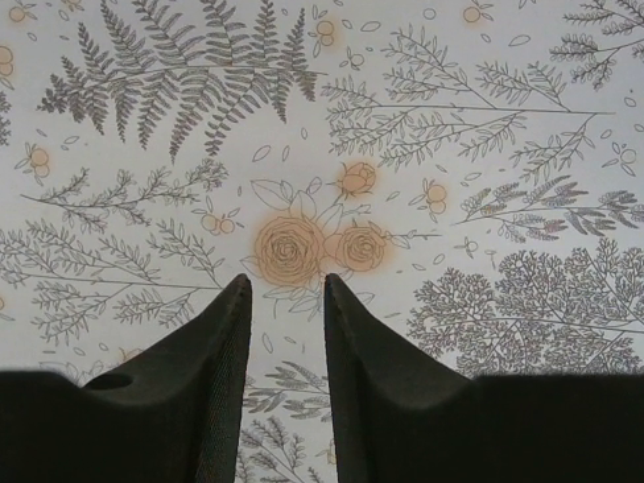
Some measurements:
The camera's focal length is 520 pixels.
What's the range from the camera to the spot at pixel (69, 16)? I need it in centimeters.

about 27.2 cm

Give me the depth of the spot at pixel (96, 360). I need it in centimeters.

about 30.9 cm

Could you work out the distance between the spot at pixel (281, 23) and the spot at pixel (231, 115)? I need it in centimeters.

about 5.7 cm

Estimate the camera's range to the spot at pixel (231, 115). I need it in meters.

about 0.284 m

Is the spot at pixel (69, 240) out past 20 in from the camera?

no

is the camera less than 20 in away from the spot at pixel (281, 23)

yes

